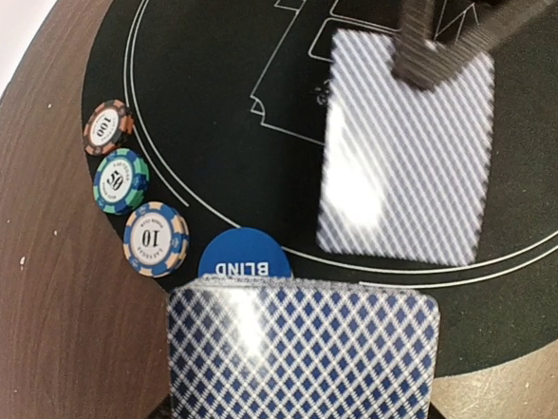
the depth at the surface at (x=248, y=383)?

~62 mm

hey which is further back, the surface at (x=49, y=133) or the surface at (x=381, y=70)

the surface at (x=49, y=133)

What's the camera's distance to the surface at (x=151, y=107)?

~192 mm

please estimate depth for the surface at (x=139, y=233)

~165 mm

What's the z-distance of the surface at (x=454, y=398) from the camera?

~122 mm

Could you tell me how far apart the surface at (x=49, y=133) and the surface at (x=248, y=383) really are?

~271 mm

How far from the surface at (x=151, y=107) is the surface at (x=454, y=398)?

~244 mm

